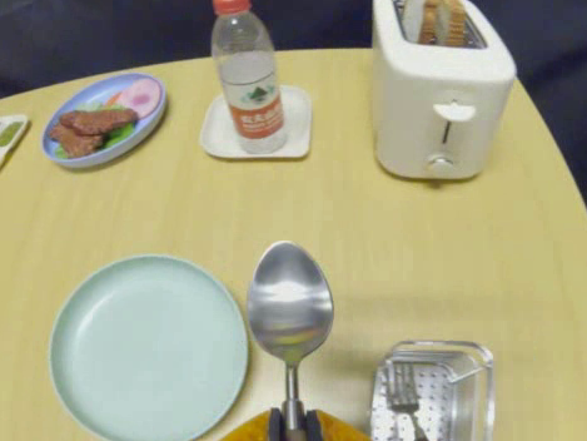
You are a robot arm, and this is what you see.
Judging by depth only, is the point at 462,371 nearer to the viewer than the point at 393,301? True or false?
True
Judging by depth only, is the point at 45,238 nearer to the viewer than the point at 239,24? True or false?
False
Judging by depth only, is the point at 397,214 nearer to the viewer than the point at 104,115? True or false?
True
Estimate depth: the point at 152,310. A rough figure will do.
36 cm
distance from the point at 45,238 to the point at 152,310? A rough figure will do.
20 cm
